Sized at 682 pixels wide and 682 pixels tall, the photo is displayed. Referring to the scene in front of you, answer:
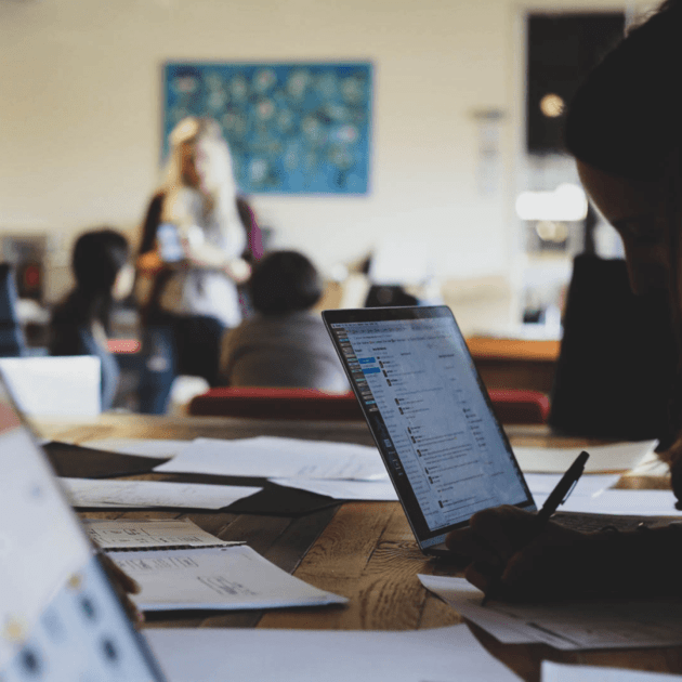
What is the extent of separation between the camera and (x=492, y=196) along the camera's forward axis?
6.09 m

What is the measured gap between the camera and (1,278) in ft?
7.27

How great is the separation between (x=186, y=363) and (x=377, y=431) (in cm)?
295

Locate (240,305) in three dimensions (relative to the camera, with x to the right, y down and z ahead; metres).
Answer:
(-0.47, -0.16, 4.09)

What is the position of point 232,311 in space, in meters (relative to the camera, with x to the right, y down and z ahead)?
(-0.45, -0.12, 3.66)

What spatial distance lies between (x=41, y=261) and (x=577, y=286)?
16.1ft

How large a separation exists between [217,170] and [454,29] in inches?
123

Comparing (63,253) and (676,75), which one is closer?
(676,75)

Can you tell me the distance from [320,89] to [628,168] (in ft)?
18.7

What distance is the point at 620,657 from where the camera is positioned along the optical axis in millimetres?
567

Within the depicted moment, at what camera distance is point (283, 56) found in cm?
624

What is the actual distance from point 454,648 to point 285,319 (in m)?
2.08

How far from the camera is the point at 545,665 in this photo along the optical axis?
53 cm

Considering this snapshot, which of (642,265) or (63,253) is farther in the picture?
(63,253)

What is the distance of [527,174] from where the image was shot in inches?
242

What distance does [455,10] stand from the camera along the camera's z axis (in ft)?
19.9

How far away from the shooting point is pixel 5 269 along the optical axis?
221cm

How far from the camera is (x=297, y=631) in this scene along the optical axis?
591 mm

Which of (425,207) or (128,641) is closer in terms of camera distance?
(128,641)

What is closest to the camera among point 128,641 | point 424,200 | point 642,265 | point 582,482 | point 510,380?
point 128,641

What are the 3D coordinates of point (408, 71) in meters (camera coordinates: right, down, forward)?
(0.47, -1.88, 6.14)

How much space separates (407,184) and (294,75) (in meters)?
1.12

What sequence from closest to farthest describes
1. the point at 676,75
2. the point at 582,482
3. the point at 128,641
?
the point at 128,641 → the point at 676,75 → the point at 582,482
